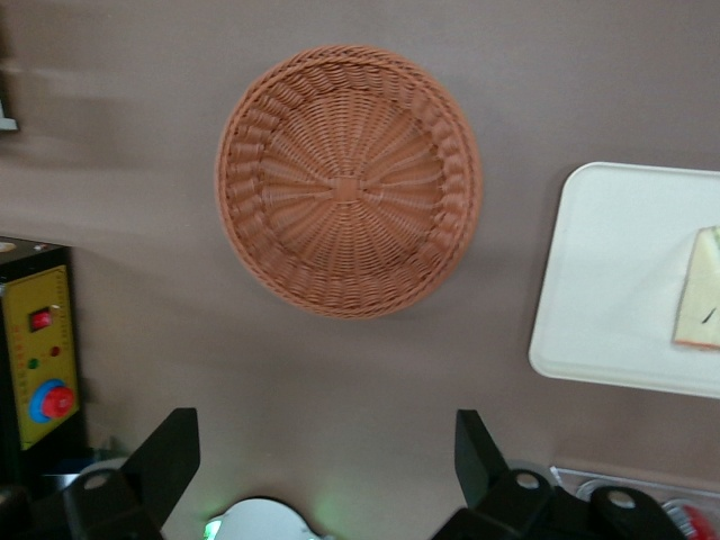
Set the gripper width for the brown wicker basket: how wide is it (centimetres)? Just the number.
28.8
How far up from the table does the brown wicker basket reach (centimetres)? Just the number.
5.8
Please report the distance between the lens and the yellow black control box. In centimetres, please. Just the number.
57.9
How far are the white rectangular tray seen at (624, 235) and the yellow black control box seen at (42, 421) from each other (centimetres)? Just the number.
77.2
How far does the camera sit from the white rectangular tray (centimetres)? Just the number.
50.0
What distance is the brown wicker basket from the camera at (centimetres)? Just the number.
51.0
